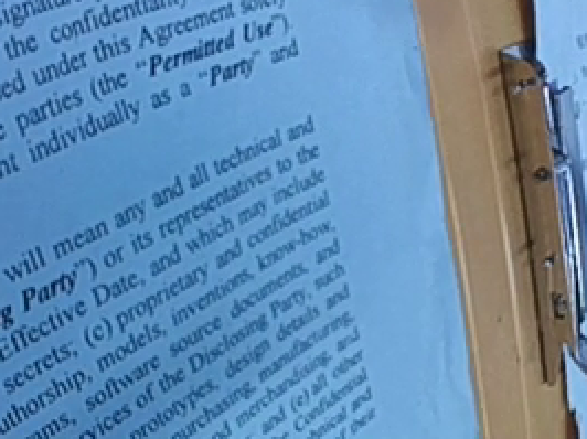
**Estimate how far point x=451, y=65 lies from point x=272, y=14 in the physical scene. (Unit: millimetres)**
67

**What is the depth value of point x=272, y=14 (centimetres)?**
12.1

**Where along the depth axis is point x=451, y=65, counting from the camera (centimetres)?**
17.4

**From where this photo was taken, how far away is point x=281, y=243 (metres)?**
0.125

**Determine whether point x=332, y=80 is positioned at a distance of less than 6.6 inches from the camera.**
Yes

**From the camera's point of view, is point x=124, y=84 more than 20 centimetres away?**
No

